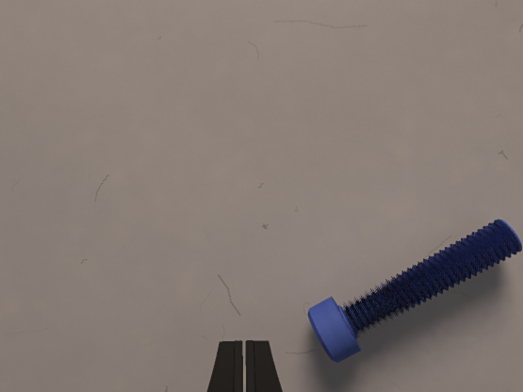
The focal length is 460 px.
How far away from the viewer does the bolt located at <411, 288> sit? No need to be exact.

That's 14 cm.

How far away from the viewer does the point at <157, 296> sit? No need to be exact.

16 cm.

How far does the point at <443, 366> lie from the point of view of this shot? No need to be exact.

Close to 15 cm.

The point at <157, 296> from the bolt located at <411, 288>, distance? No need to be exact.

Just about 9 cm.

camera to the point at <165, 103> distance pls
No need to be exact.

Its depth is about 16 cm.

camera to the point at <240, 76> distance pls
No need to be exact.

Maybe 16 cm.

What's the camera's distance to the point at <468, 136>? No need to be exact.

Maybe 15 cm.

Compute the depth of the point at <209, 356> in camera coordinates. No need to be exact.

Estimated at 16 cm.

